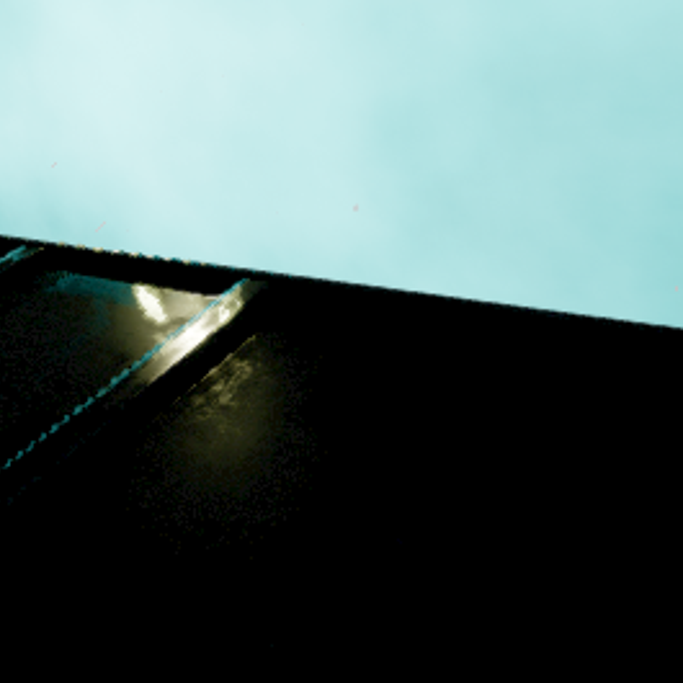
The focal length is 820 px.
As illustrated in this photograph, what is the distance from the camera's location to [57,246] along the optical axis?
2942 mm

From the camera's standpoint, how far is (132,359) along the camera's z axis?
2.31 metres

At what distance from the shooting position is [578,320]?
1921mm

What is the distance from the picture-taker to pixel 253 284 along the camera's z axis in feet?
7.84

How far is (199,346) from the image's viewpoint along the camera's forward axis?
2.14 meters

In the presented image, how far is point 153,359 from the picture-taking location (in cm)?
213

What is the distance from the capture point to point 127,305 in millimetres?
2615

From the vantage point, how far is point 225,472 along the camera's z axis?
1824 millimetres

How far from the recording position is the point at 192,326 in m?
2.24
